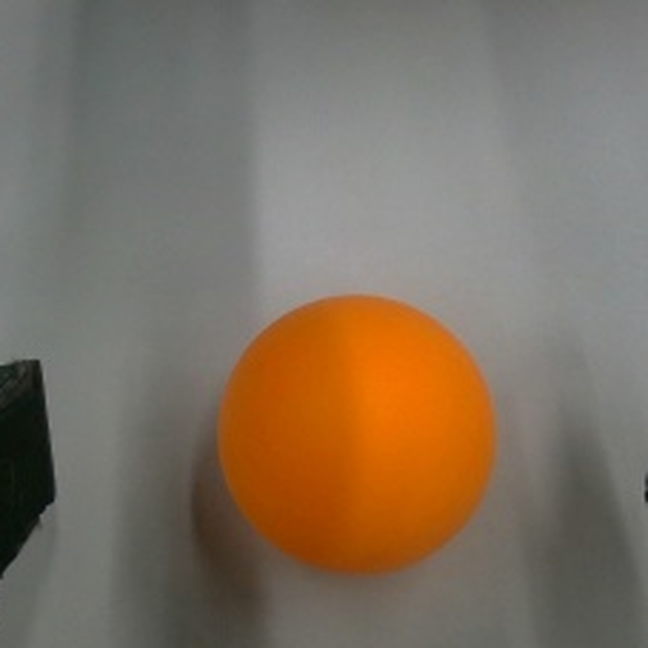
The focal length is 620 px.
To fit around the orange ball @ 361,429, the fingers should spread 3.8 centimeters.
